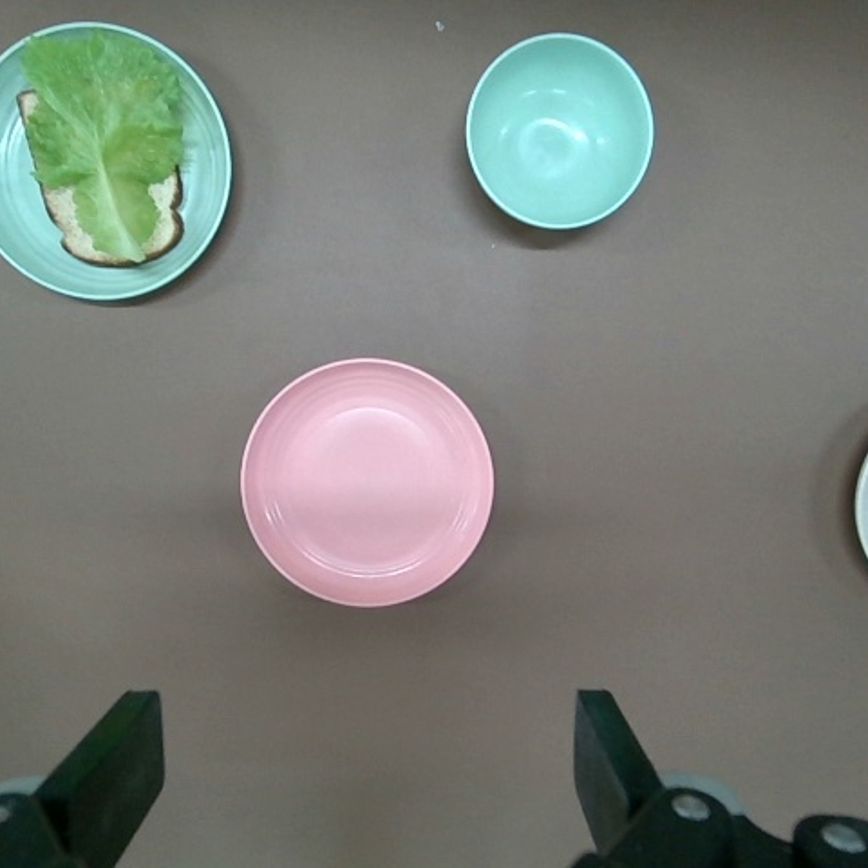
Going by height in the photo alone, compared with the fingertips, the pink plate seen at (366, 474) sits higher.
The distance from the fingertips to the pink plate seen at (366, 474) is 41 cm.
